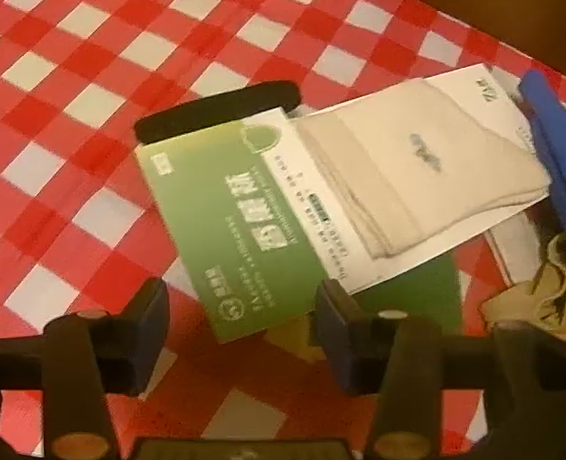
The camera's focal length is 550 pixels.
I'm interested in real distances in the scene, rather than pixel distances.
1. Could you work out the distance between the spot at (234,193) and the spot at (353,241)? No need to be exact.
54 mm
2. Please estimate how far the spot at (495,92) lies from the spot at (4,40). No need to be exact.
315 mm
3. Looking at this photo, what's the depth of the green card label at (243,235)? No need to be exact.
219 mm
